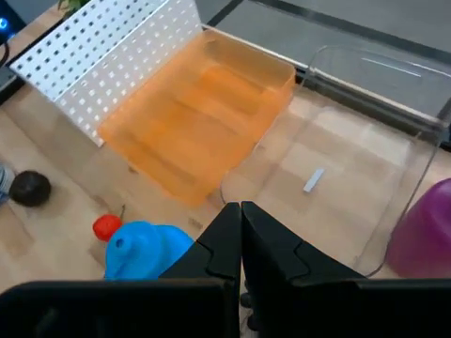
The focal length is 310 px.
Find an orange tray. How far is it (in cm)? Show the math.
Position in the image: (187, 127)
Edge pixels: (143, 172), (258, 51)
Size in the image = sqrt((258 - 143)**2 + (172 - 51)**2) = 167 px
Actual size ~ 26.0 cm
Distance = focal length * actual size / size in the image = 310 * 26.0 / 167 = 48.3 cm
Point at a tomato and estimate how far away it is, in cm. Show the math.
Position in the image: (108, 223)
Edge pixels: (96, 237), (114, 215)
Size in the image = sqrt((114 - 96)**2 + (237 - 215)**2) = 28 px
Actual size ~ 3.6 cm
Distance = focal length * actual size / size in the image = 310 * 3.6 / 28 = 39.9 cm
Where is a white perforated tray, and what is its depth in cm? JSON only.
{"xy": [127, 45], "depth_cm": 45.6}
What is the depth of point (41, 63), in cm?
50.8
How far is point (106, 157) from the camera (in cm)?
50.9
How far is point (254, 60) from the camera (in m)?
0.491
